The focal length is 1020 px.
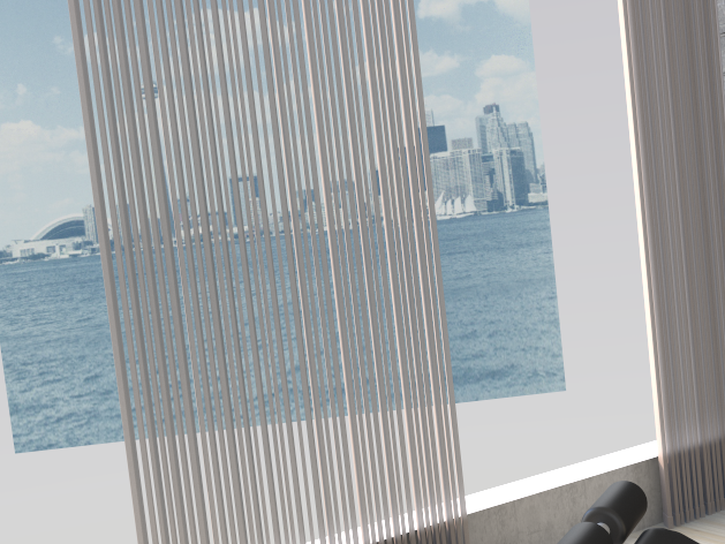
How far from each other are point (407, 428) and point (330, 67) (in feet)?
3.81

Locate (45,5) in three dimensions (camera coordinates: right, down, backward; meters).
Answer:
(-9.80, -8.25, -32.00)

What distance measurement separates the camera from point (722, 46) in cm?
334

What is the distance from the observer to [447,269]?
1285 inches

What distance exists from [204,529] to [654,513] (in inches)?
74.7

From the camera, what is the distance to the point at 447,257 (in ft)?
107

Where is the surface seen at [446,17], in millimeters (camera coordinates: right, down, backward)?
(2646, -7978, -32267)

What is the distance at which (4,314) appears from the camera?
32.5 meters

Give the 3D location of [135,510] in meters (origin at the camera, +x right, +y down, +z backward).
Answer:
(-0.62, 0.65, -2.79)

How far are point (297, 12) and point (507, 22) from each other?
3047 centimetres

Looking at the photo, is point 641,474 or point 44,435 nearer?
point 641,474

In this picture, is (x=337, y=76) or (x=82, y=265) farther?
(x=82, y=265)

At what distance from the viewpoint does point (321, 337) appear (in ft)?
107

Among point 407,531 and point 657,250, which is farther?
point 657,250

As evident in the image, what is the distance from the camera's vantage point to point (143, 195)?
284 cm

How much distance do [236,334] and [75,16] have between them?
3.17ft

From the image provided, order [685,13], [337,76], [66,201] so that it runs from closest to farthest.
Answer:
[337,76] → [685,13] → [66,201]

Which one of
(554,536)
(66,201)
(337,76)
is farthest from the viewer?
(66,201)

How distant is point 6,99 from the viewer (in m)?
32.1

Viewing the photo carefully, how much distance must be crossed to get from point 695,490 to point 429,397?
1.33 metres

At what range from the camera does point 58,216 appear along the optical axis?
32323mm

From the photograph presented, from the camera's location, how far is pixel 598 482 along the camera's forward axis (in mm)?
3770

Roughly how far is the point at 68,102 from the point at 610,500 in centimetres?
3235
